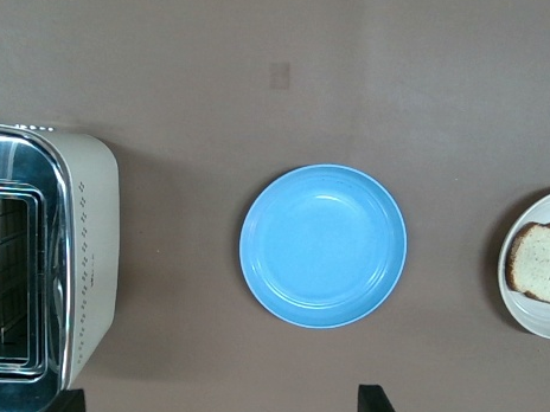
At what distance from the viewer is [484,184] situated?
22.67 inches

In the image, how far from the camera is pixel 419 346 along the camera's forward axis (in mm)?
596

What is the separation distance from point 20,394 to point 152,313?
197mm

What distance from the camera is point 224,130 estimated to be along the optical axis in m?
0.536

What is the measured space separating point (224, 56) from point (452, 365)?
485mm

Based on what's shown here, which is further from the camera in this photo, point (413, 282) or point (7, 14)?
point (413, 282)

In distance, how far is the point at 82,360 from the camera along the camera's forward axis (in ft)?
1.362

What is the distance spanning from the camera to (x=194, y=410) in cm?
57.7

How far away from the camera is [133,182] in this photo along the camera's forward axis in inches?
20.96

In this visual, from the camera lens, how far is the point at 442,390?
0.608m

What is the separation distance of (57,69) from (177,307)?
0.309 meters

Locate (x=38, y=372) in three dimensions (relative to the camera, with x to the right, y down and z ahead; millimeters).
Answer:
(-199, 140, 371)

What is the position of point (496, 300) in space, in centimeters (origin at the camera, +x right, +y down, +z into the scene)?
(28.5, 12.2, 59.8)

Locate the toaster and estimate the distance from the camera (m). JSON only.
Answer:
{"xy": [90, 232], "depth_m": 0.409}

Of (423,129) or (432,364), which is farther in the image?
(432,364)

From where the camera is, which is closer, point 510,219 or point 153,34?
point 153,34

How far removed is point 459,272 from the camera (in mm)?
588

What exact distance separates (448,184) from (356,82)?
16.8 centimetres
